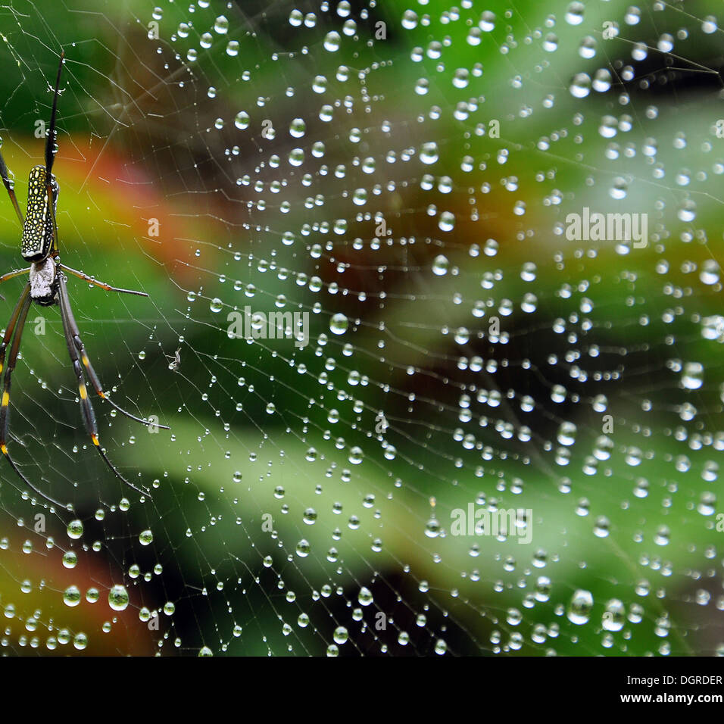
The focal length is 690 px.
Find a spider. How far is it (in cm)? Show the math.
Pixel: (45, 292)
Edge pixels: (60, 52), (64, 505)
Size in the image = √((64 - 60)² + (505 - 52)²) = 453 px
Physical size ≈ 9.8 cm
Distance = focal length · physical size / size in the image = 690 · 9.8 / 453 = 14.9 cm
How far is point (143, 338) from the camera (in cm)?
16.2
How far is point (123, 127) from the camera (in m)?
0.16
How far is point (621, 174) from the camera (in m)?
0.16
